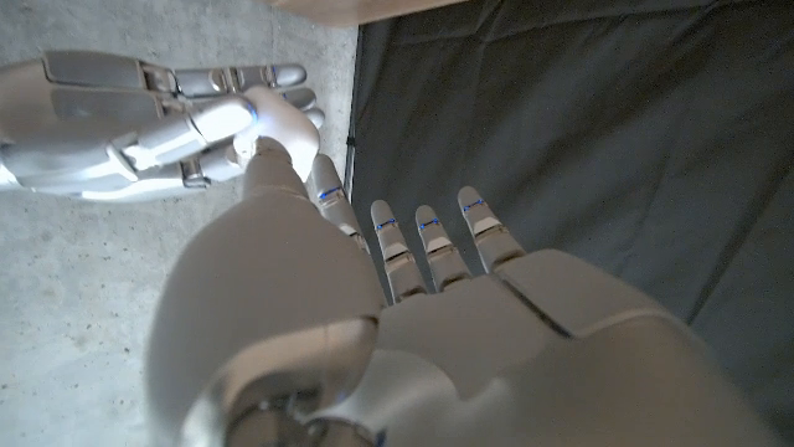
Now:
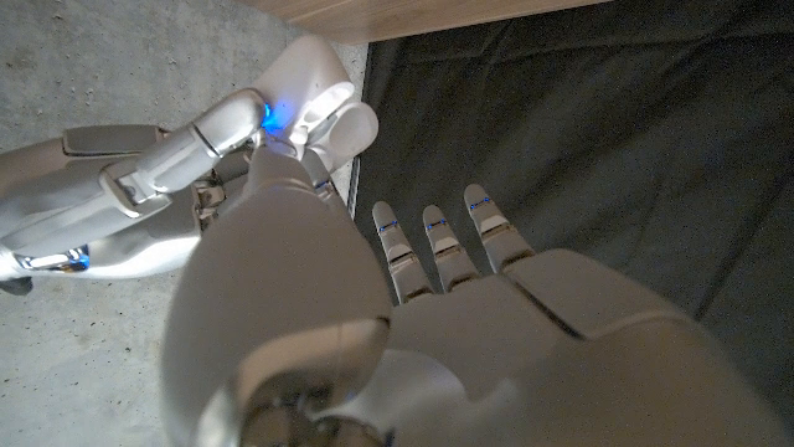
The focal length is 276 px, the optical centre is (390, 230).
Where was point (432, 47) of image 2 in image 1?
[424, 27]
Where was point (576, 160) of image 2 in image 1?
[577, 140]
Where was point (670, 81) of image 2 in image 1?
[676, 51]
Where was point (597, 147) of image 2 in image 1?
[599, 125]
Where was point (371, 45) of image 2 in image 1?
[361, 27]
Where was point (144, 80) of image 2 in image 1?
hidden
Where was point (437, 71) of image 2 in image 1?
[430, 52]
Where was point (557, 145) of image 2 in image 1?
[557, 125]
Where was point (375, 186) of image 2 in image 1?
[370, 178]
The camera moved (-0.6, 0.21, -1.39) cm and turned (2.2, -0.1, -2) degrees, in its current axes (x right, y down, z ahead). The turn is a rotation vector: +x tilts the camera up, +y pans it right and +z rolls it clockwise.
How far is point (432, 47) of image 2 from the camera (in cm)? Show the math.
Match in image 1: (424, 27)
Lens distortion: small, but non-square pixels can throw off triangulation
Estimated depth ≈ 60.6 cm
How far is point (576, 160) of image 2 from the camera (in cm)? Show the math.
Match in image 1: (577, 140)
Lens distortion: small
Without the rotation = (577, 140) rotated by (-2.2, 0.1, 2) degrees = (578, 158)
Shift in x = 578 − 576 = 2 px, too small to triangulate
Estimated depth ≈ 44.3 cm
